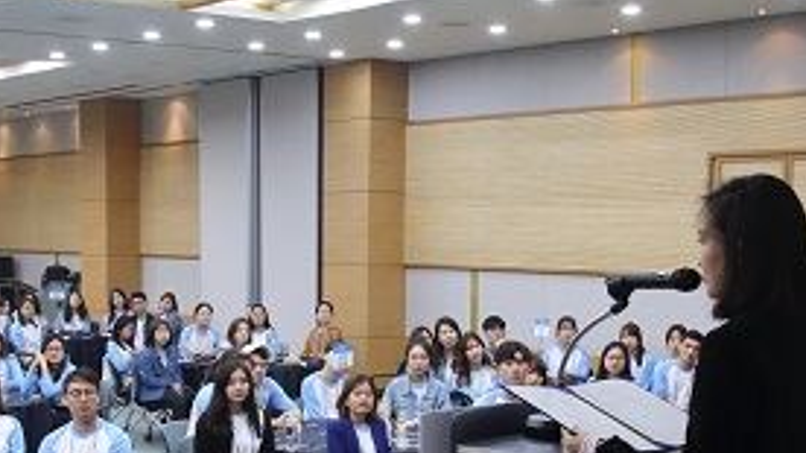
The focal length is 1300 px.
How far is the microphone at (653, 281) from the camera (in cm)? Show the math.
Edge pixels: (605, 289), (701, 276)
Physical size across the line of sight ~ 21.3 cm
Size in pixels = sqrt((701 - 605)**2 + (289 - 276)**2) = 97 px
Depth = focal length * physical size / size in pixels = 1300 * 21.3 / 97 = 285.5 cm
